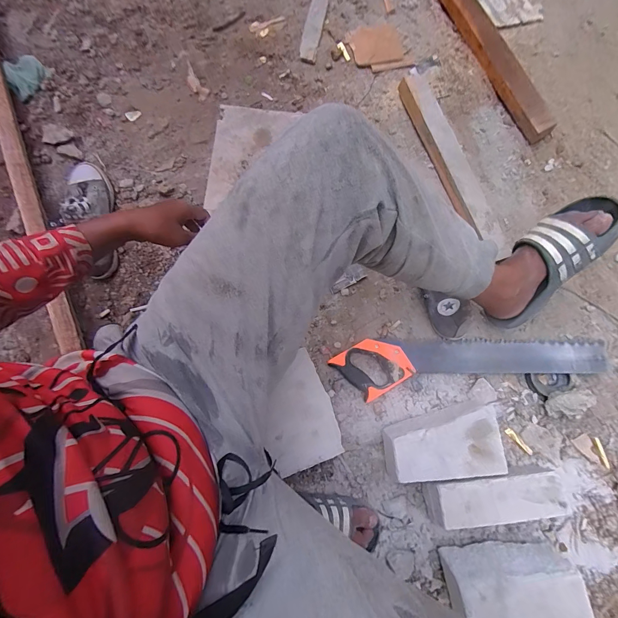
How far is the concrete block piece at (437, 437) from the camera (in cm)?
61.0
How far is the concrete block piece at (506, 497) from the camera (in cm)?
58.2
